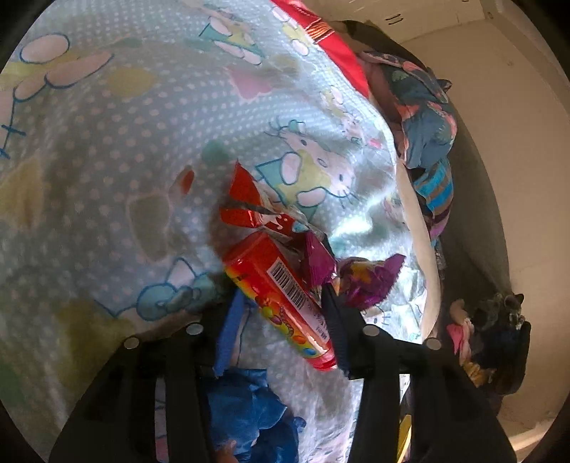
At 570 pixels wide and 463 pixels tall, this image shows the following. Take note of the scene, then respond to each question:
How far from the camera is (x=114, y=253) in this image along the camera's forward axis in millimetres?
62

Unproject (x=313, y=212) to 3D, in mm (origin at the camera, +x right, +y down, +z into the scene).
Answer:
(22, -16, 161)

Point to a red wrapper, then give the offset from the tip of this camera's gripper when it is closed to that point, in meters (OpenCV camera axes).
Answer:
[249, 210], offset (-0.015, -0.046, -0.032)

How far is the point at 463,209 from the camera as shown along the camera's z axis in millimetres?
1132

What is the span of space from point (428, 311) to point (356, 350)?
74.8cm

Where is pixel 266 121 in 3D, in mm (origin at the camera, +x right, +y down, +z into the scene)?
(-11, -75, 131)

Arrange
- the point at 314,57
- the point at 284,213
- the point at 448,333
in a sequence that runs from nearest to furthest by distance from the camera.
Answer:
the point at 284,213, the point at 314,57, the point at 448,333

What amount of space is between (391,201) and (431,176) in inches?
29.57

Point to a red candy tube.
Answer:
(278, 292)

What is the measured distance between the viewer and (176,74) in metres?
0.071

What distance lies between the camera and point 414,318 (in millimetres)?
298

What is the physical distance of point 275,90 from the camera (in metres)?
0.127

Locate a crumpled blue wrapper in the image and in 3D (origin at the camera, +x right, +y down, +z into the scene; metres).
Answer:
(249, 420), at (-0.014, 0.076, 0.064)

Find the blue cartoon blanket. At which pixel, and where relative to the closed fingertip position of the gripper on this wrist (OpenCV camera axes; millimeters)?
(107, 178), offset (-60, -54, -75)

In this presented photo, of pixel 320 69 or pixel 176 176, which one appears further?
pixel 320 69

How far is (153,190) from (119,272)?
0.035m

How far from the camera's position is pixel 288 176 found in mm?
136

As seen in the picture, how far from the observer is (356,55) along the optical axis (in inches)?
37.58

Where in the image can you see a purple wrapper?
(363,278)

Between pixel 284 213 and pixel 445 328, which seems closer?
pixel 284 213

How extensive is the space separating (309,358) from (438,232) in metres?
1.130

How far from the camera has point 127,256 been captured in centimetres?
6.6
